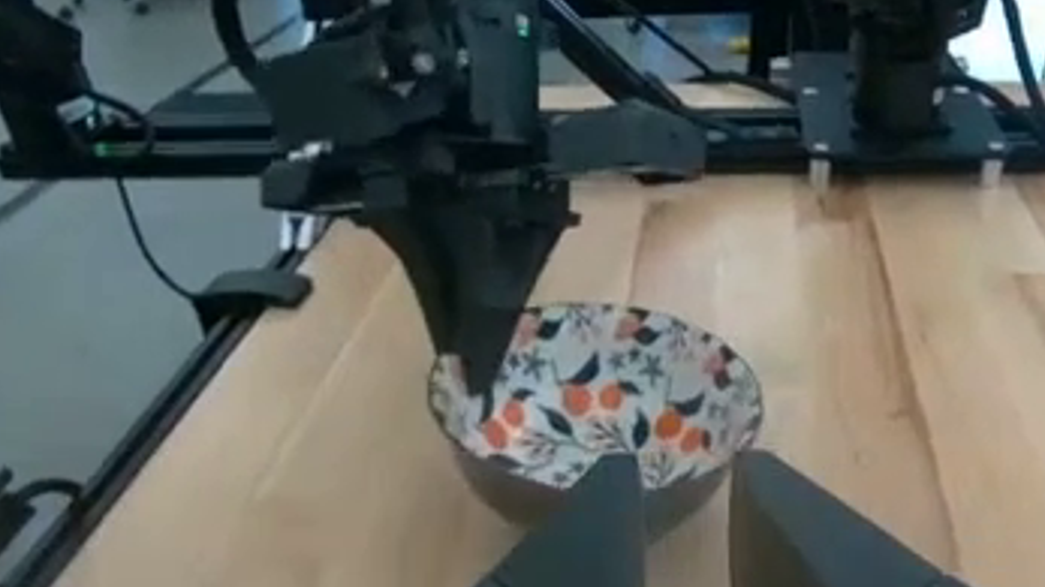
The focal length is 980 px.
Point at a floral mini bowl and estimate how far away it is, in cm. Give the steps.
Location: (618, 383)
Edges: (430, 401), (756, 430)
Apparent span = sqrt((756 - 430)^2 + (430 - 401)^2) = 327 px
True span ≈ 11.9 cm
Depth = focal length * true span / apparent span = 980 * 11.9 / 327 = 35.7 cm
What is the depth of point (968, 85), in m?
0.644
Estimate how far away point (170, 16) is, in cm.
407.3
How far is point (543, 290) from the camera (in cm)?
53.2
